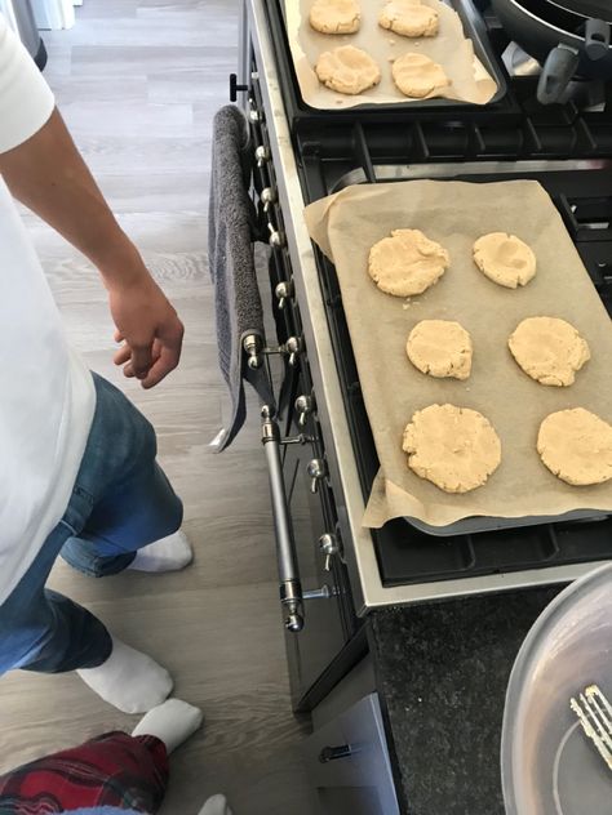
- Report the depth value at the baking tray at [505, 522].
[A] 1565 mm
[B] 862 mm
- B
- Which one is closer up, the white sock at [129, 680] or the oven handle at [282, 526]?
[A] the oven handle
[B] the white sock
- A
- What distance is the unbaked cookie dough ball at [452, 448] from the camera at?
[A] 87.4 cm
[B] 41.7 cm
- A
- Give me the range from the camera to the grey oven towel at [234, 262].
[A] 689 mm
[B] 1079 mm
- B
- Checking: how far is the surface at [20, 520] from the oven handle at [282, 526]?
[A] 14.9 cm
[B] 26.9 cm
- B
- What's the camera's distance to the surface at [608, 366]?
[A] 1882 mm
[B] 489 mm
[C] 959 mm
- C
